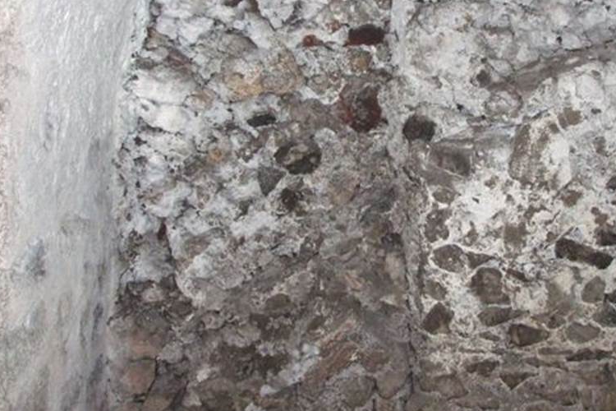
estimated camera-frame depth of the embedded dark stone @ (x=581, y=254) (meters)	3.0
